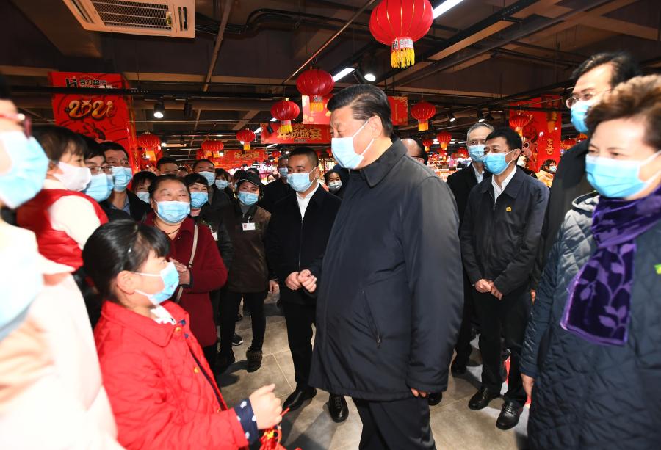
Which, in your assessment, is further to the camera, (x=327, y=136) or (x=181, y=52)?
(x=327, y=136)

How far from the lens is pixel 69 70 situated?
7.23m

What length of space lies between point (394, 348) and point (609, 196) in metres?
0.99

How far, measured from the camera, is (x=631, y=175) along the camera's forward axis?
3.71 ft

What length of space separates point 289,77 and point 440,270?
848 cm

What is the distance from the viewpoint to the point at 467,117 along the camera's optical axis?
62.0ft

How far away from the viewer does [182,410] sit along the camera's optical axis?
1.14 meters

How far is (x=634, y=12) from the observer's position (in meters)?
6.92

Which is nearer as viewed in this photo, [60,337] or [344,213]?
[60,337]

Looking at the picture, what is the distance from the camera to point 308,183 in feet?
8.89

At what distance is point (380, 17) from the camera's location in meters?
3.90

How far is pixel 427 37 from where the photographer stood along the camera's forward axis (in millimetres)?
7750

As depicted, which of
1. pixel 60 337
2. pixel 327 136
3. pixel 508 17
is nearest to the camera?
pixel 60 337

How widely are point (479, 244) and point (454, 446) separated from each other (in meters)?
1.43

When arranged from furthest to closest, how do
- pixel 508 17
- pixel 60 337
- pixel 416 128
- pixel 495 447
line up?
pixel 416 128, pixel 508 17, pixel 495 447, pixel 60 337

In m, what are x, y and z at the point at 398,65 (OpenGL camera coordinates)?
(0.83, 1.94, -4.12)

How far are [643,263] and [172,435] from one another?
158cm

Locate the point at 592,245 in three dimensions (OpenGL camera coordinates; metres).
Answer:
(0.99, -0.08, -1.28)

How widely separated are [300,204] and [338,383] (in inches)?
60.0

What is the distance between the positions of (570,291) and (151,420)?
1.51 m

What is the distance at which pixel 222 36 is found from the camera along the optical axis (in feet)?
20.9

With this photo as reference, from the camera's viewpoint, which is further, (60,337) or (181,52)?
(181,52)

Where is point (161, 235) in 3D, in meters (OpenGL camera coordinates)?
(-0.66, -0.04, -1.34)
